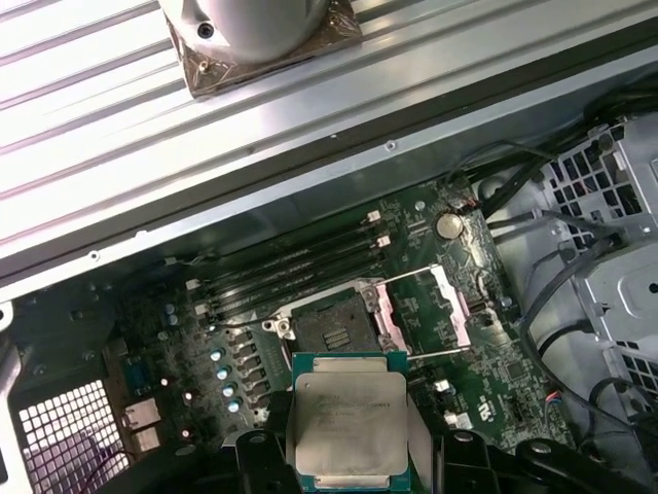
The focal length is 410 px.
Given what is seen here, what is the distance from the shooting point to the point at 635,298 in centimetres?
23.6

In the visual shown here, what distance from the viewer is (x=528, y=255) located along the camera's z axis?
13.17 inches

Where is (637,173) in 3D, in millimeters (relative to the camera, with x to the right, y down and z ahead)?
(188, -47, 244)

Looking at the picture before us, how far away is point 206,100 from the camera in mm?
362

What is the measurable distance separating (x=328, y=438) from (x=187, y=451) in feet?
0.208

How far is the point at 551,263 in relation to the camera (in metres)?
0.333

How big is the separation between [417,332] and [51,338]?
242mm

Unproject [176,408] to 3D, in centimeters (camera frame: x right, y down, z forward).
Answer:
(-11.7, 12.2, 31.6)

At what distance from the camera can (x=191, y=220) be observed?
0.178 m

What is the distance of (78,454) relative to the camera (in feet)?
0.784

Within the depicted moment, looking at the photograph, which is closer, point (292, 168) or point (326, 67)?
point (292, 168)

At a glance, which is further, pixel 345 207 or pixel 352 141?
pixel 345 207

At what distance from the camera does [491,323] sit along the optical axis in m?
0.314

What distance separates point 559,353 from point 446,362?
0.096m

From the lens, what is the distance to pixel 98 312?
26.2 centimetres

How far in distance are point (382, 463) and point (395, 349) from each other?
0.159 metres

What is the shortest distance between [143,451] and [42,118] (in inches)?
11.77

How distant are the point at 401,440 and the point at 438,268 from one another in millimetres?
144

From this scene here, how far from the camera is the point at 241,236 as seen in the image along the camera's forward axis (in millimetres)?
302

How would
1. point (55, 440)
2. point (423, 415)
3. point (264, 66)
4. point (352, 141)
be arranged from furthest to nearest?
point (264, 66) > point (55, 440) > point (352, 141) > point (423, 415)

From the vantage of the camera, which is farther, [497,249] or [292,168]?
[497,249]

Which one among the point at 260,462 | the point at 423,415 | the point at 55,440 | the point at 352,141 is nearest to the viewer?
the point at 260,462

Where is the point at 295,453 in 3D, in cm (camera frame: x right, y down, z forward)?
(-1.2, 7.6, 15.3)
